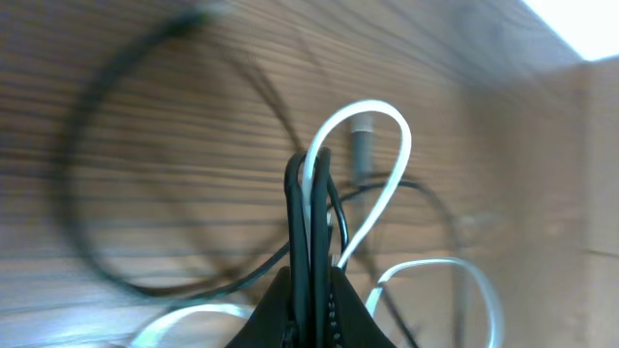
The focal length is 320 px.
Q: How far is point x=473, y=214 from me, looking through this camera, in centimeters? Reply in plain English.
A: From the lens, point x=473, y=214 is about 35.2 cm away.
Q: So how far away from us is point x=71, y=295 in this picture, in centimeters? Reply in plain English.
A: Looking through the camera, point x=71, y=295 is about 13.2 cm away.
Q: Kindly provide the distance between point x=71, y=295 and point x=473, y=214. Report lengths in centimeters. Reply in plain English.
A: Between point x=71, y=295 and point x=473, y=214, the distance is 35.9 cm.
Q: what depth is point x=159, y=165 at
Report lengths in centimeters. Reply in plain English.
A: Looking through the camera, point x=159, y=165 is about 15.4 cm away.
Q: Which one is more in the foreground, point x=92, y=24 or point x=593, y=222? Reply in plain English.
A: In this photo, of point x=92, y=24 and point x=593, y=222, the one closer to the camera is point x=92, y=24.
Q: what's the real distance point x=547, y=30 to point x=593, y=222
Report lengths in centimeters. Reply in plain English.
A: The direct distance between point x=547, y=30 and point x=593, y=222 works out to 42.6 cm.
